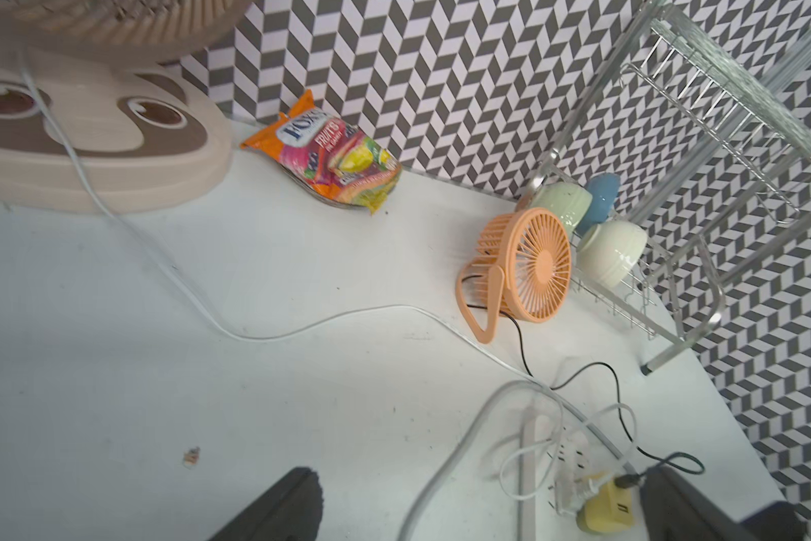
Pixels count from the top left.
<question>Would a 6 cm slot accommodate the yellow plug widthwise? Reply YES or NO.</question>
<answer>YES.</answer>
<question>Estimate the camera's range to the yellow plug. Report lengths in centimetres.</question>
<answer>29.8 cm.</answer>
